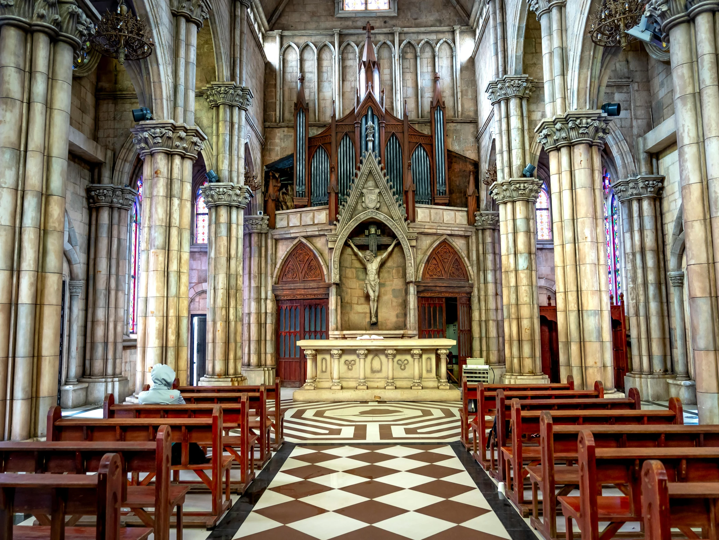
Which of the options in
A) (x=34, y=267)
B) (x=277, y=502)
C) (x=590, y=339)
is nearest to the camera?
(x=277, y=502)

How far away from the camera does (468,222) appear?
20.3 meters

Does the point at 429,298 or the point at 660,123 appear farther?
the point at 429,298

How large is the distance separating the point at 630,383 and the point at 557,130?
316 inches

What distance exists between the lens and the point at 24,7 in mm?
6932

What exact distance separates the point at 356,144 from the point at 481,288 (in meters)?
7.22

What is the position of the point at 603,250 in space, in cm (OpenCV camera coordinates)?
(500, -40, 1105)

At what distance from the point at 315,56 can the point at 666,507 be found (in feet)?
76.0

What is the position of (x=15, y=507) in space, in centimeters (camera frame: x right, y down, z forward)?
(-194, 134, 305)

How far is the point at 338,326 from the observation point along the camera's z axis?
1874 centimetres

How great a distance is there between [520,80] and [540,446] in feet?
40.0

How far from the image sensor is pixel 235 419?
6949 millimetres

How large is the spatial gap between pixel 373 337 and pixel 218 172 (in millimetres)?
6610

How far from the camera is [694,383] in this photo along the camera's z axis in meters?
14.0

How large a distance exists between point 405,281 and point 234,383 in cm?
737

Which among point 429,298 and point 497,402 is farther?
point 429,298

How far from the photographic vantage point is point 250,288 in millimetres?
19618

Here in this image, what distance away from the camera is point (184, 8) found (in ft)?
39.0

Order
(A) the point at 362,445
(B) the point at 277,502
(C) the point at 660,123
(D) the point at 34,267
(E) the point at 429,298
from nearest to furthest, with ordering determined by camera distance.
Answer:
(B) the point at 277,502 < (D) the point at 34,267 < (A) the point at 362,445 < (C) the point at 660,123 < (E) the point at 429,298

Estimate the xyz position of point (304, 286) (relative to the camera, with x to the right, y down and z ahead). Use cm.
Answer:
(-196, 61, 1938)

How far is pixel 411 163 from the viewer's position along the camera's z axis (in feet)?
68.5

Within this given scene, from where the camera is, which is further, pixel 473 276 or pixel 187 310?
pixel 473 276

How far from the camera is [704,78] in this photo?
672 cm
